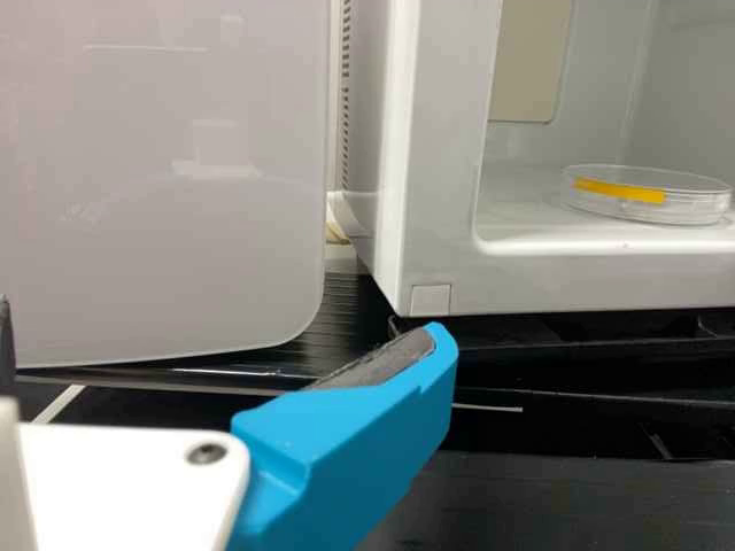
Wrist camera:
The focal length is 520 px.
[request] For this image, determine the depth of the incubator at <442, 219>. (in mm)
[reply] 227
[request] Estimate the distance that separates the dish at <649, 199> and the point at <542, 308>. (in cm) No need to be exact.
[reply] 9
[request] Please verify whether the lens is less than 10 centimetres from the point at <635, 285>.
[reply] no
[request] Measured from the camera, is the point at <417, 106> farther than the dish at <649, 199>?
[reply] no
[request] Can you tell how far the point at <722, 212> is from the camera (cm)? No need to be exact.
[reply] 28
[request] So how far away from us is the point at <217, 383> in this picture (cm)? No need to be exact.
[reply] 27
